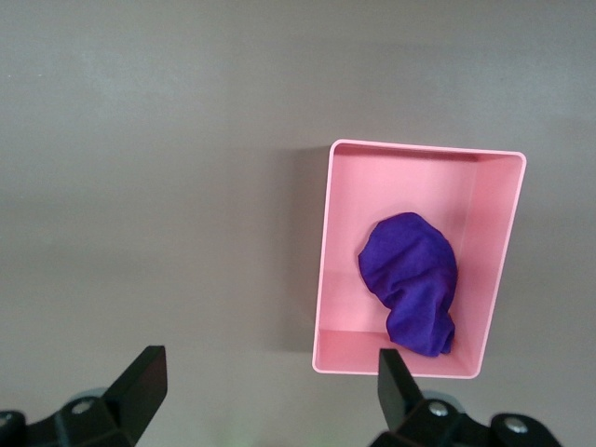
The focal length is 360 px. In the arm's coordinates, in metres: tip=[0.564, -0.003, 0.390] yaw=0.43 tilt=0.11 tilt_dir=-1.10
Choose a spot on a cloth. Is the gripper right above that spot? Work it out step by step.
Cloth: at (410, 279)
Going straight down, the gripper lands at: (289, 206)
Offset right in the picture ~ 0.183 m
Offset up in the picture ~ -0.110 m
Picture right, in the arm's axes = (cos(yaw), sin(yaw)) = (cos(0.43), sin(0.43)) = (0.909, 0.417)
Picture up, in the arm's axes = (-sin(yaw), cos(yaw)) = (-0.417, 0.909)
Move = offset right * picture right + offset up * picture up = 0.183 * (0.909, 0.417) + (-0.110) * (-0.417, 0.909) = (0.212, -0.024) m
Goal = tip + move = (0.564, -0.003) + (0.212, -0.024) = (0.776, -0.027) m
Distance to move = sqrt(0.212**2 + (-0.024)**2) = 0.213 m
Lined up (within 0.02 m)? 0.213 >= 0.02, so no
